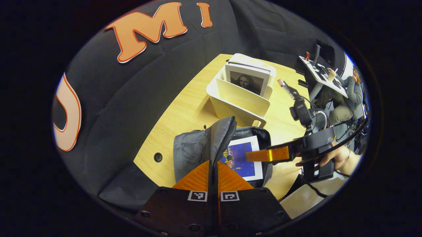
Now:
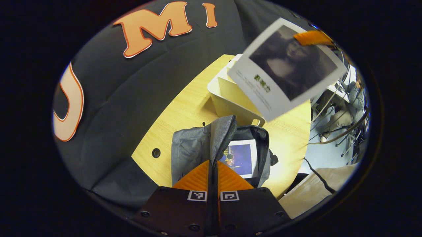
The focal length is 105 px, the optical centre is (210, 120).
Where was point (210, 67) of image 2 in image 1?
[207, 68]
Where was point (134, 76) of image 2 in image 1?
[130, 82]
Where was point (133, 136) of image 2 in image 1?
[134, 141]
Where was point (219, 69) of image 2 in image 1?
[217, 70]
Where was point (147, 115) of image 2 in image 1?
[146, 120]
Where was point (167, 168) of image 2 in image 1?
[170, 171]
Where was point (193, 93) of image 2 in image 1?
[192, 95]
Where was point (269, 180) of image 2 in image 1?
[271, 180]
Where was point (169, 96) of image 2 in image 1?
[167, 100]
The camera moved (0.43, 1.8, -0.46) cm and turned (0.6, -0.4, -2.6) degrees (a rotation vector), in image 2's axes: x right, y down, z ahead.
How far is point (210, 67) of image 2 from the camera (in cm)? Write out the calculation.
Match in image 1: (207, 68)
Lens distortion: too large to triangulate
Depth: about 71.5 cm
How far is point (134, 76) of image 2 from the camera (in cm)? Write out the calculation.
Match in image 1: (130, 82)
Lens distortion: too large to triangulate
Depth: about 29.1 cm
